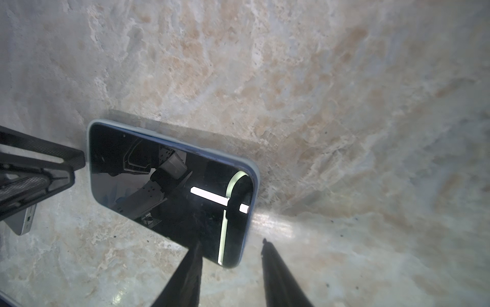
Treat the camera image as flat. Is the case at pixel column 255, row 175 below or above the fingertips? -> Above.
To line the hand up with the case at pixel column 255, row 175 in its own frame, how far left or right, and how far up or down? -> Right: 17 mm and up: 23 mm.
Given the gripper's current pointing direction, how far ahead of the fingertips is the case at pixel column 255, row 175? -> 36 mm.
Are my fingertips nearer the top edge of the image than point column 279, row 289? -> Yes.
